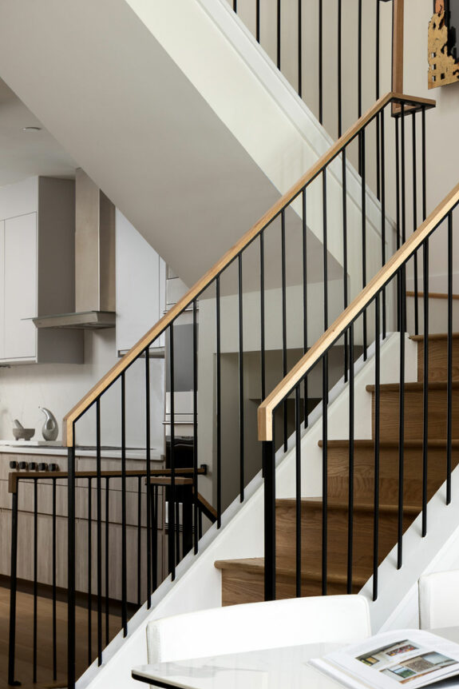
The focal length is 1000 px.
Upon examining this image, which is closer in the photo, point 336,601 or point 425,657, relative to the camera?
point 425,657

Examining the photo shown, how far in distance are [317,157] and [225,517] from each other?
1.64 m

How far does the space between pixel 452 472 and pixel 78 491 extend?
352 centimetres

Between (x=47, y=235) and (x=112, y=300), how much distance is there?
33.8 inches

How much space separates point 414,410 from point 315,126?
1348 millimetres

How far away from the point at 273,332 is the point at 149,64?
1.52m

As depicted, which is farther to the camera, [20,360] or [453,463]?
[20,360]

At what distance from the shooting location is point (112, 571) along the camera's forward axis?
5.93 metres

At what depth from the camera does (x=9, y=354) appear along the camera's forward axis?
7.58 metres

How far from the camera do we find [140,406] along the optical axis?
267 inches

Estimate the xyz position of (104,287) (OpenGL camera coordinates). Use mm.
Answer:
(-864, 397, -6957)

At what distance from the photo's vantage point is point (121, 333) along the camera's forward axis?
22.1ft

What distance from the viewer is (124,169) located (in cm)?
461

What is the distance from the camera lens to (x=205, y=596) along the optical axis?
3.50 metres

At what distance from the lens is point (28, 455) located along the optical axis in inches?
263

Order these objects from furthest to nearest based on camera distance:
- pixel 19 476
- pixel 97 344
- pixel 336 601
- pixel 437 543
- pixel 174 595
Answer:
pixel 97 344 > pixel 19 476 > pixel 174 595 > pixel 437 543 > pixel 336 601

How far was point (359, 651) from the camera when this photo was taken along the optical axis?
1573mm

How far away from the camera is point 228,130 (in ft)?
13.5

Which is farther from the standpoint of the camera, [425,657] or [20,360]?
[20,360]

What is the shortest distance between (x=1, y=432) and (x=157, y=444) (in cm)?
235

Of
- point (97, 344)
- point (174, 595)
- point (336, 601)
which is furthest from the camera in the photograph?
point (97, 344)

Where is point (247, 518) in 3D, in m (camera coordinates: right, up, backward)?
(0.07, -0.63, -3.66)

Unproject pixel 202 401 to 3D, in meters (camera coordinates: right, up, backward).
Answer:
(-0.15, -0.31, -5.48)
